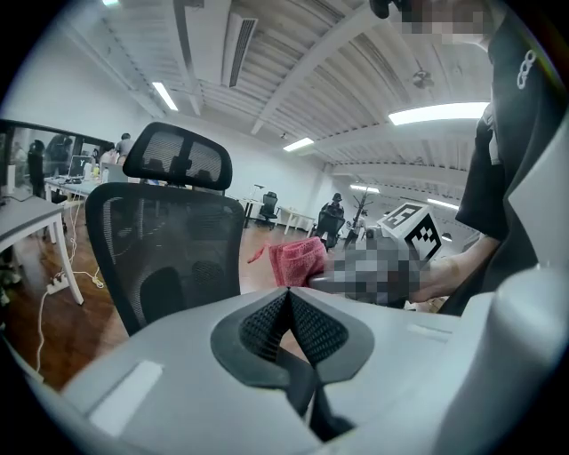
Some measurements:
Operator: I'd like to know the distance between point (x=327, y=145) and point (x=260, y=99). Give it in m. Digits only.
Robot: 1.86
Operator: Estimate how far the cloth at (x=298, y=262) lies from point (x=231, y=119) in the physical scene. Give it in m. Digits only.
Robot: 4.41
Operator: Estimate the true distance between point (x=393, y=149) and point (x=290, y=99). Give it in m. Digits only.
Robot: 2.43
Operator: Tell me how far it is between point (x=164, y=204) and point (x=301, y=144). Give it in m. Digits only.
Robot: 3.07
